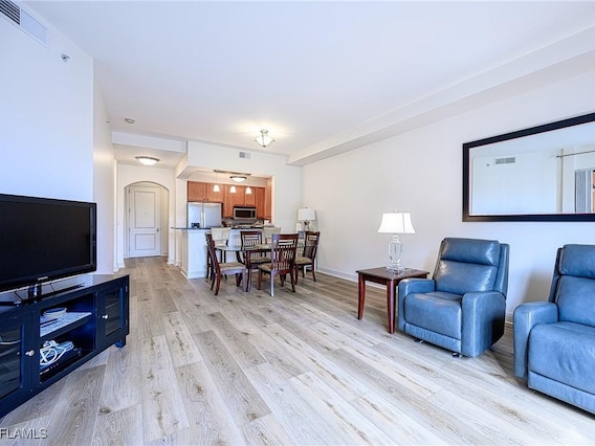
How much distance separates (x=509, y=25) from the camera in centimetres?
211

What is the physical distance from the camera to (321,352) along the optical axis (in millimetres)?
2418

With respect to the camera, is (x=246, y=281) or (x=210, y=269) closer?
(x=246, y=281)

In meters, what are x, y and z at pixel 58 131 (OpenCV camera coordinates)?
(-2.03, -0.78, 2.46)

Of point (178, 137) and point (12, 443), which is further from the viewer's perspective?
point (178, 137)

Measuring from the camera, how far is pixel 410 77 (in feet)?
9.64

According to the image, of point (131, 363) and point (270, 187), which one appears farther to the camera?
point (270, 187)

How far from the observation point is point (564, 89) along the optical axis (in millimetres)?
2553

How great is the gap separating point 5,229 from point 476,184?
4206mm

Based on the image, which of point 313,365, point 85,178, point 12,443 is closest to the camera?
point 12,443

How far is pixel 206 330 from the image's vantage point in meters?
2.95

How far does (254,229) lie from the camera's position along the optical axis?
5953mm

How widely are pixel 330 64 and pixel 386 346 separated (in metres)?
2.76

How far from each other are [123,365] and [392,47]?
138 inches

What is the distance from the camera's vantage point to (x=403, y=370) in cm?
210

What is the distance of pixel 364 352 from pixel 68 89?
3499 mm

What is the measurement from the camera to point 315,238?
17.1 ft

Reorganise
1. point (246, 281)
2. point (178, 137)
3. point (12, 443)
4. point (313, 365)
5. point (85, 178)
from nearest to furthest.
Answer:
point (12, 443)
point (313, 365)
point (85, 178)
point (246, 281)
point (178, 137)

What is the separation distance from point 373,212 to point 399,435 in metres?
3.62

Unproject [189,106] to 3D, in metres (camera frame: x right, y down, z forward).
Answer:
(-1.46, -1.59, 3.85)

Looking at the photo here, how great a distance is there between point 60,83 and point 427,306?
12.3ft

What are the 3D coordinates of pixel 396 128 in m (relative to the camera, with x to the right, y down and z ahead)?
(1.46, -1.39, 4.00)

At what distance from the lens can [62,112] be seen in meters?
2.50
